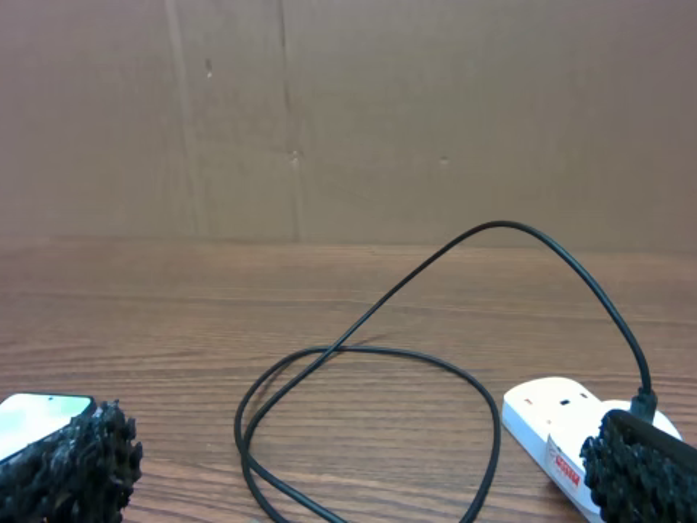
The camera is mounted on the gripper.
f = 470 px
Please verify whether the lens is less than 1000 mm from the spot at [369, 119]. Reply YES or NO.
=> YES
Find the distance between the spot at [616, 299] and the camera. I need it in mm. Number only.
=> 479
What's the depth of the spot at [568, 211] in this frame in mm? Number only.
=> 580
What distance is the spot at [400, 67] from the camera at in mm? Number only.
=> 545
